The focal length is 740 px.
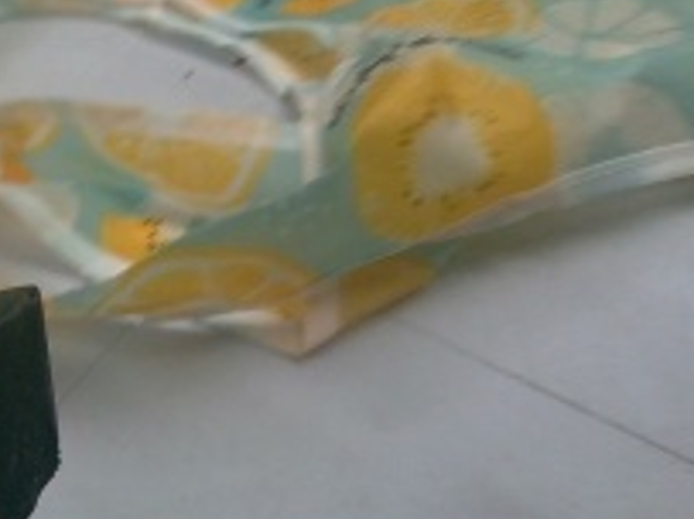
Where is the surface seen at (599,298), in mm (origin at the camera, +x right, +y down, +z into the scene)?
(56, 9, 164)

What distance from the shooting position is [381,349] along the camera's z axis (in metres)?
0.164

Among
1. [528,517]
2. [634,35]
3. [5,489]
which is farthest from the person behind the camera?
[634,35]

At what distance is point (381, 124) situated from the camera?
15.1 centimetres

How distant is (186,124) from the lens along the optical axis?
0.593 ft

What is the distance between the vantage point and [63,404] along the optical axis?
0.166m

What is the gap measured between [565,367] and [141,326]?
0.097 m

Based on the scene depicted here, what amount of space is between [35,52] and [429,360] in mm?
179

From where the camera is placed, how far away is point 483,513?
0.452 ft

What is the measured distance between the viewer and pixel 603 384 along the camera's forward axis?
15.1cm

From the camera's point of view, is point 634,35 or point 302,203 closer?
point 302,203

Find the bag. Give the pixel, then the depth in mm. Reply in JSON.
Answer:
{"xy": [446, 145], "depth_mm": 154}

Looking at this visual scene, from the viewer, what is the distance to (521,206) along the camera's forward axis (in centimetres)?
16.3

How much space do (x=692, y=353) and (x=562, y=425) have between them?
0.032 metres

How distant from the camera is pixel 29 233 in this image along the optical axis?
196 mm

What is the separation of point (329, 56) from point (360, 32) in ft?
0.044

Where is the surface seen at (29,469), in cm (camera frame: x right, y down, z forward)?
(-3.7, 2.4, 8.5)

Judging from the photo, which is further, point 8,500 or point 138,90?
point 138,90
